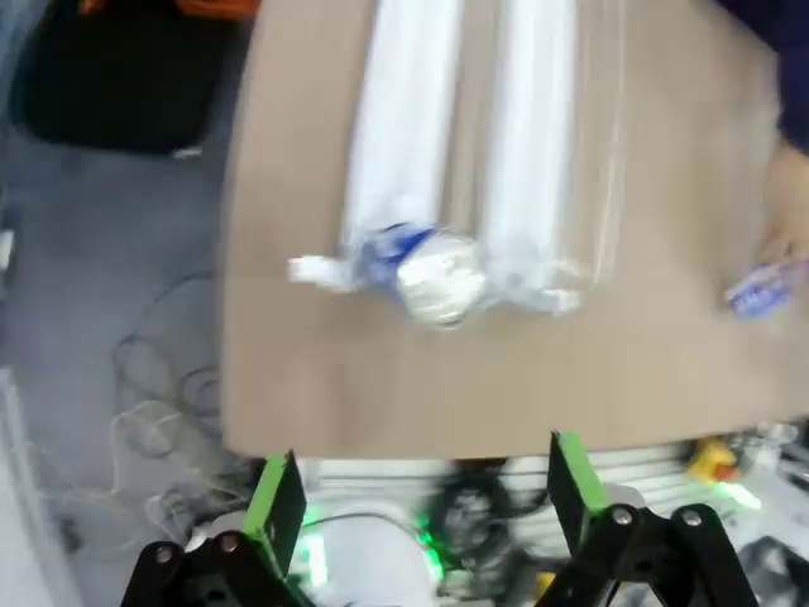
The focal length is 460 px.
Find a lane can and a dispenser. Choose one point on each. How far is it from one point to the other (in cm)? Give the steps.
Lane can: at (430, 268), depth ≈ 22.3 cm
Dispenser: at (402, 114), depth ≈ 33.1 cm
Difference in the image plane ≈ 13.8 cm
Depth difference = 33.1 − 22.3 = 10.8 cm
Straight-line distance = √(difference in the image plane² + depth difference²) = √(13.8² + 10.8²) = 17.5 cm
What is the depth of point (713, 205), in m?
0.45
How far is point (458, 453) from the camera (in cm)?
41.6
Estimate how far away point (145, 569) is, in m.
0.08
